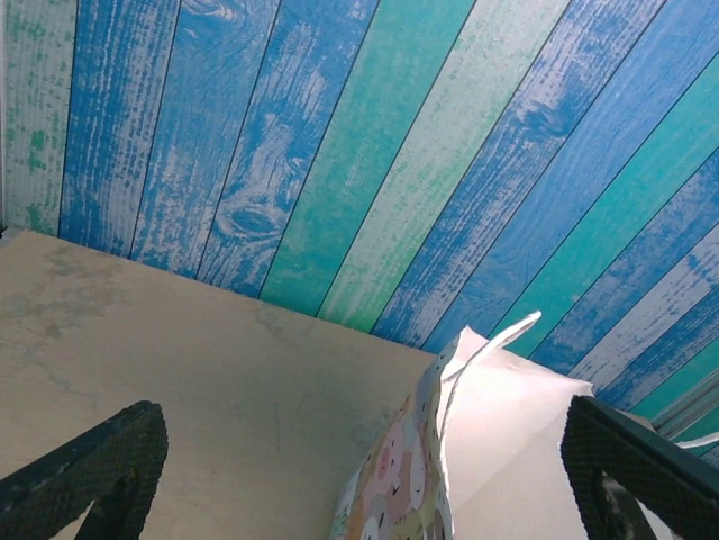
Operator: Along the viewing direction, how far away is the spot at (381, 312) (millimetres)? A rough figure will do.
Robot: 705
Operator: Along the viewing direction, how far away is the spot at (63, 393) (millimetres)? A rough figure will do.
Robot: 431
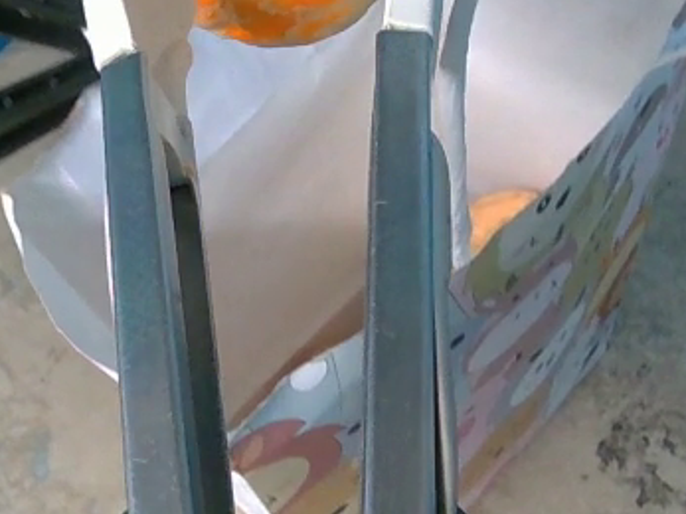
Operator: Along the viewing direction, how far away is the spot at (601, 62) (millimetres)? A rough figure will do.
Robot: 304
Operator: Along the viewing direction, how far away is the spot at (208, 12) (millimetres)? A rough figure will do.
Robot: 150
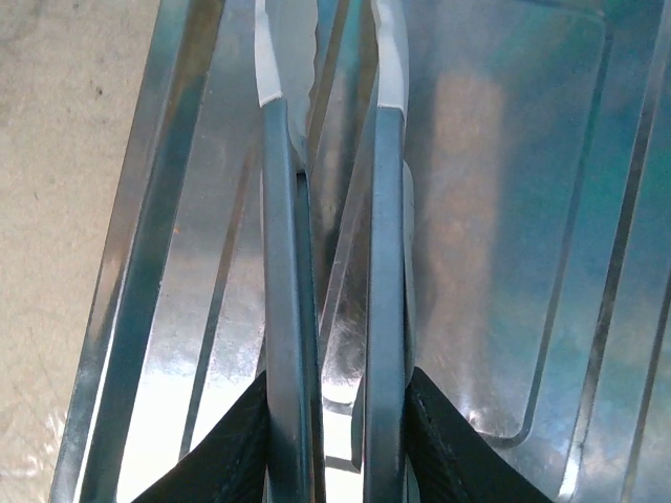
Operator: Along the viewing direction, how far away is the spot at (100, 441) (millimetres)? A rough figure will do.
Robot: 154
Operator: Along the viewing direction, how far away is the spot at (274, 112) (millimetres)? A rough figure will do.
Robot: 96
